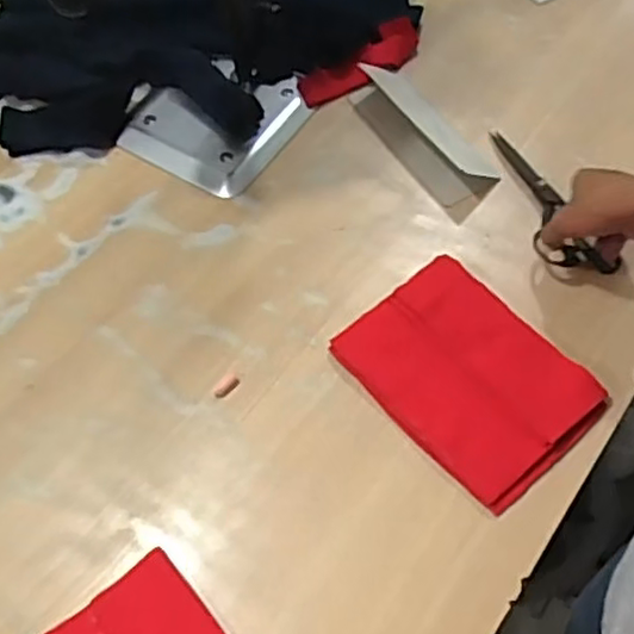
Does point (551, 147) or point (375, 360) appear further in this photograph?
point (551, 147)

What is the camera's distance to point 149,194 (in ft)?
2.81

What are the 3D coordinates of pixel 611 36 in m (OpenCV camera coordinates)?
(0.367, -0.349, 0.921)

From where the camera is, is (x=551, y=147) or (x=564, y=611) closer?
(x=551, y=147)

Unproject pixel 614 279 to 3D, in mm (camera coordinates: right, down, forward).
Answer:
(295, -37, 739)

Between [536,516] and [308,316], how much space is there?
0.938 ft

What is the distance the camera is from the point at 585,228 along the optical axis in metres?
0.65

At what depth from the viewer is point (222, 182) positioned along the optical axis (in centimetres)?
86.1

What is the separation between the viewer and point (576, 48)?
3.024 feet

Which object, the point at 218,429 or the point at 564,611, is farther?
the point at 564,611

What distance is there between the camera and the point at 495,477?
0.65 metres

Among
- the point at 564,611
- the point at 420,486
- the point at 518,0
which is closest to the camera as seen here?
the point at 420,486

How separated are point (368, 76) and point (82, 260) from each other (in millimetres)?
389

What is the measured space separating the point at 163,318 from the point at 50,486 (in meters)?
0.19

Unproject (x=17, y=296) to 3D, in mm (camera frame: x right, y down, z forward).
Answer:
(-308, -22, 798)

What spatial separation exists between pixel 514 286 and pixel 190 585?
1.328 ft

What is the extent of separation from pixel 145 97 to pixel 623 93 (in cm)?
58.2

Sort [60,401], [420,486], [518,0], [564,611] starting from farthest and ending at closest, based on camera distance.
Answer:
1. [564,611]
2. [518,0]
3. [60,401]
4. [420,486]

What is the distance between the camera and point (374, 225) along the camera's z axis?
31.90 inches

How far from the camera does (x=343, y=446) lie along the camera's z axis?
2.260ft

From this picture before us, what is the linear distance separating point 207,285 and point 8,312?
20.6 cm

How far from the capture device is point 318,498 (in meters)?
0.67

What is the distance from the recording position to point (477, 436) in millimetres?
669
